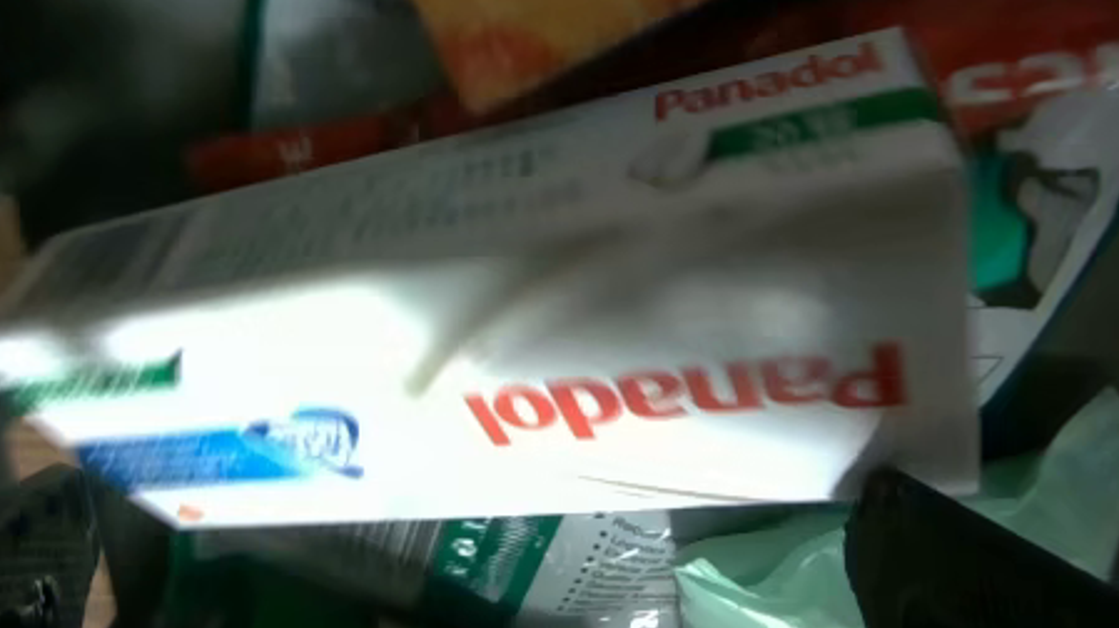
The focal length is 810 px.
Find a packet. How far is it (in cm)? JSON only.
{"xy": [594, 310], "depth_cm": 8.4}
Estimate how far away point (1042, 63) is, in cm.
9.2
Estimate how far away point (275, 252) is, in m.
0.097
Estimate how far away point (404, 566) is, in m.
0.159
